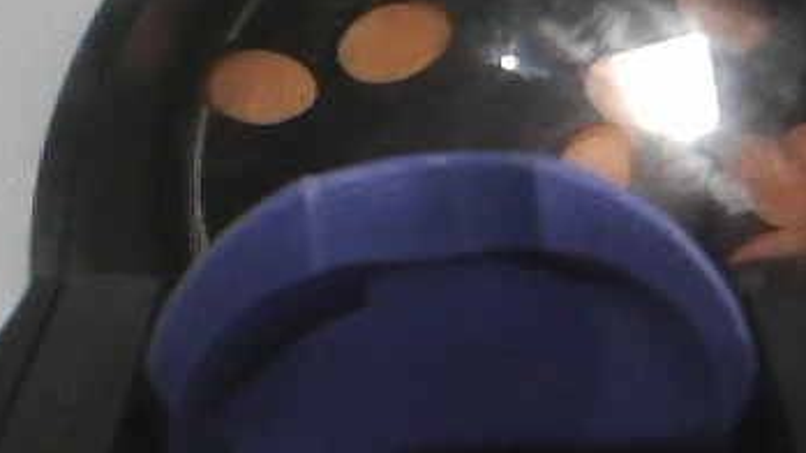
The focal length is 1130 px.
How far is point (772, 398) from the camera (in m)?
0.098
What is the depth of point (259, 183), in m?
0.263
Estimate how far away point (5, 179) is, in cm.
27.0
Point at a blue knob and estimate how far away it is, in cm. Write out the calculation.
Position in the image: (453, 377)
Edge pixels: (169, 436), (755, 376)
Size in the image = √((755 − 169)² + (436 − 376)²) = 589 px
Physical size ≈ 5.1 cm
Distance from the camera = focal length × physical size / size in the image = 1130 × 5.1 / 589 = 9.8 cm
